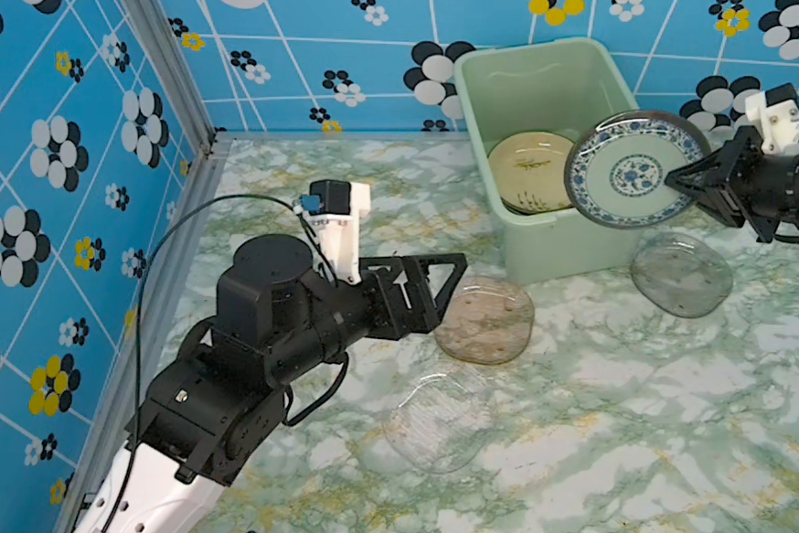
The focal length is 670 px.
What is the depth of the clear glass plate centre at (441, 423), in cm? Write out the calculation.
Opposite edges: (408, 390), (474, 456)
Physical size ≈ 12.4 cm
Size in pixels = √((474 - 408)² + (456 - 390)²) = 93 px
Distance = focal length × physical size / size in pixels = 670 × 12.4 / 93 = 89.3 cm
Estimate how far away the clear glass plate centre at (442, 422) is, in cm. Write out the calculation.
Opposite edges: (407, 457), (476, 388)
Physical size ≈ 12.4 cm
Size in pixels = √((476 - 407)² + (457 - 388)²) = 98 px
Distance = focal length × physical size / size in pixels = 670 × 12.4 / 98 = 84.8 cm
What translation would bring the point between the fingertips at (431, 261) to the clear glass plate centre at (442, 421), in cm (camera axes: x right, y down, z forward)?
-0.3, 23.6, 22.7
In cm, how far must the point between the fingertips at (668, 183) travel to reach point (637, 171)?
3.6
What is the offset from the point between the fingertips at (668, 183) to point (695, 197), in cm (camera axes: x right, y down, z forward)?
0.9, 1.4, -5.7
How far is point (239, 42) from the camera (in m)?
1.11
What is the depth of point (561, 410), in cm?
90.8
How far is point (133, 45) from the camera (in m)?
1.05
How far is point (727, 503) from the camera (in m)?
0.83
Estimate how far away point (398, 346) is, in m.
0.97
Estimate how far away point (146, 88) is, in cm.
107.7
